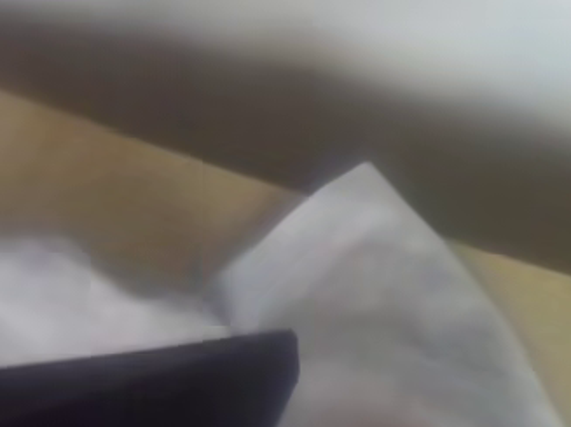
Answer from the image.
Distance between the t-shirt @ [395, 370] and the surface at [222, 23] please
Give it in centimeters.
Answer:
26.0
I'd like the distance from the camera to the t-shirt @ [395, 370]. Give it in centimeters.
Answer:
18.0
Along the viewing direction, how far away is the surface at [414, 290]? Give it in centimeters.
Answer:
19.1
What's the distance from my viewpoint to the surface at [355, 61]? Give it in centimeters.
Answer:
33.0
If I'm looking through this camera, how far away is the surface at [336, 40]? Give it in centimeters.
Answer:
32.4
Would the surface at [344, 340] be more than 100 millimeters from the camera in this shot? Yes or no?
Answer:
Yes.
